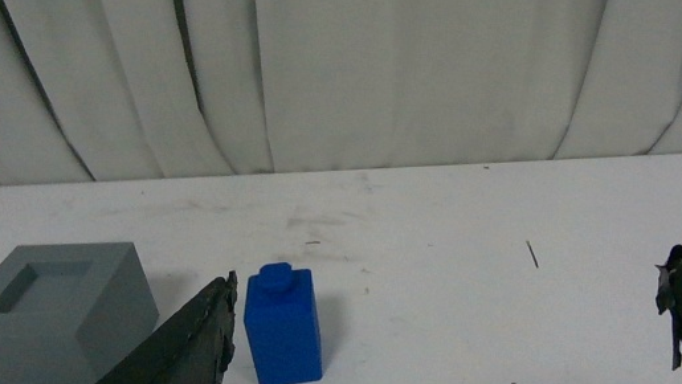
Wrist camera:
Operator: Does a 11 cm opening suffice to grasp the blue block at column 280, row 315 across its width?
Robot: yes
Operator: Quick one: depth of the blue block at column 280, row 315 in cm?
Robot: 34.1 cm
